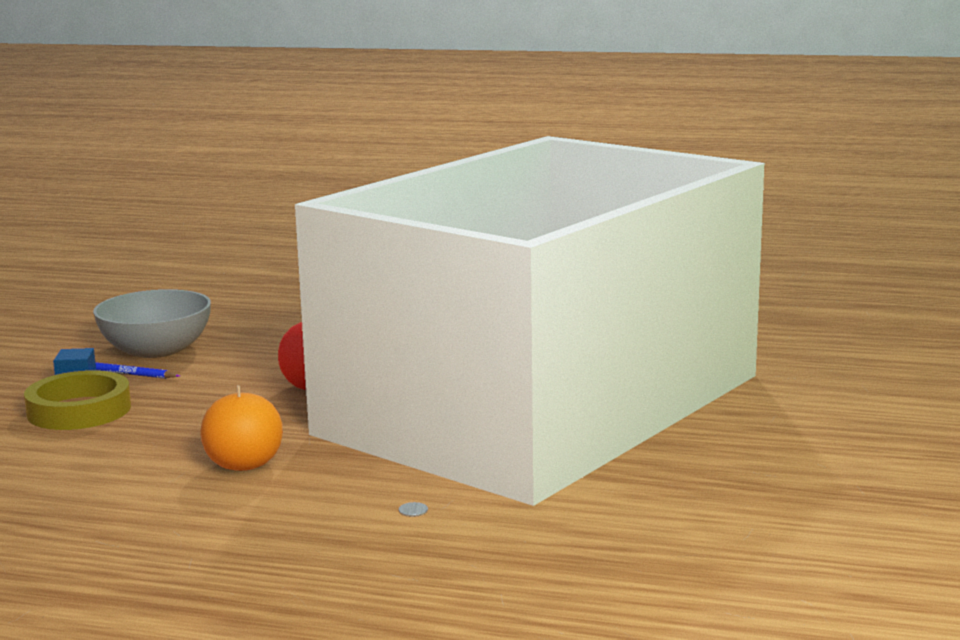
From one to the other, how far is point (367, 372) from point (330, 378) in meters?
0.049

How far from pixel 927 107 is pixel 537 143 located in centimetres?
168.3

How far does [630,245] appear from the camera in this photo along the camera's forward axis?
1.229 m

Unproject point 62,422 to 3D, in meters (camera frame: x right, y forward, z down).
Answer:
(-0.395, 1.359, 0.097)

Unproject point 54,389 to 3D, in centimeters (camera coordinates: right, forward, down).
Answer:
(-42.3, 142.7, 6.9)

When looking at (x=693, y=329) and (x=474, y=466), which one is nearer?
(x=474, y=466)

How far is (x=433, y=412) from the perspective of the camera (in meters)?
1.228

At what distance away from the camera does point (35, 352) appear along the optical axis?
1.580 metres

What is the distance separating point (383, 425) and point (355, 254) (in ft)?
0.508

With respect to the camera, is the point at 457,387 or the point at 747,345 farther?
the point at 747,345

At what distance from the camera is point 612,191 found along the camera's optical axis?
4.919ft

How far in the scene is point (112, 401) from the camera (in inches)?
54.17

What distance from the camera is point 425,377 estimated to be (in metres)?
1.223

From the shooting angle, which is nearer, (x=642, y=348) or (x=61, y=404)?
(x=642, y=348)

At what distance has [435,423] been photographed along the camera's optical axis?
4.034ft

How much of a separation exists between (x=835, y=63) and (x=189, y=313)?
2.384 metres

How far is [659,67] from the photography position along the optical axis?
11.695 feet
